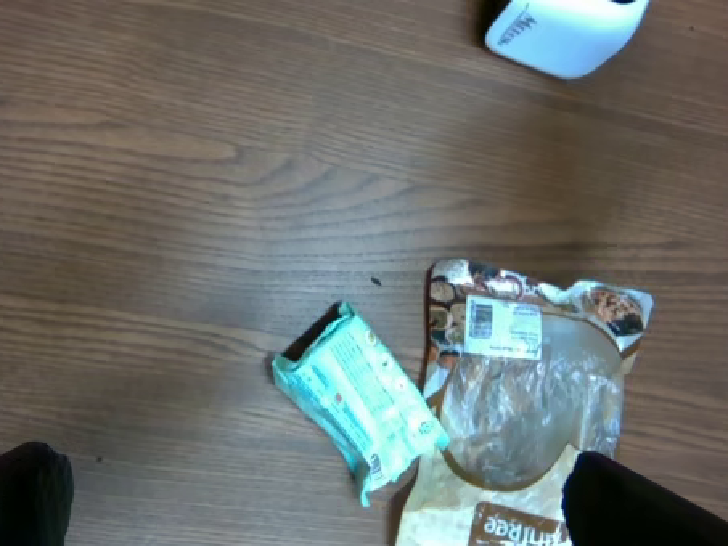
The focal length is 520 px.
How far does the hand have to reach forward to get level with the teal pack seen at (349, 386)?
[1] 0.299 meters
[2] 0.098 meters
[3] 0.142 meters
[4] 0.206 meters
[4] 0.206 meters
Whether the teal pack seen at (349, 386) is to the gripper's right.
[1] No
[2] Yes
[2] Yes
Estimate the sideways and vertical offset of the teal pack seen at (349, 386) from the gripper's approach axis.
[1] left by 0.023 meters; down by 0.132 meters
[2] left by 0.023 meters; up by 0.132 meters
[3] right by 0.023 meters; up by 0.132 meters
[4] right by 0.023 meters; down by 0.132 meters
[4] right by 0.023 meters; down by 0.132 meters
